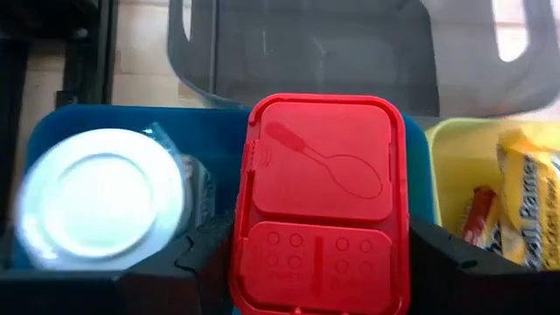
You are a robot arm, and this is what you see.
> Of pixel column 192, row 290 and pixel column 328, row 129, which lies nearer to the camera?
pixel column 192, row 290
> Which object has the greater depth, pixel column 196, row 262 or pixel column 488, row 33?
pixel column 488, row 33
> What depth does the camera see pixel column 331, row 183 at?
0.076 m
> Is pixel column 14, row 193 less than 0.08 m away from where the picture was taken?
no
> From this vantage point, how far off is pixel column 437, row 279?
0.066 m
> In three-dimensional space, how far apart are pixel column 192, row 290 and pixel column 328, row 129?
0.052 m
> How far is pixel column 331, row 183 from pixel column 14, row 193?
0.212 m
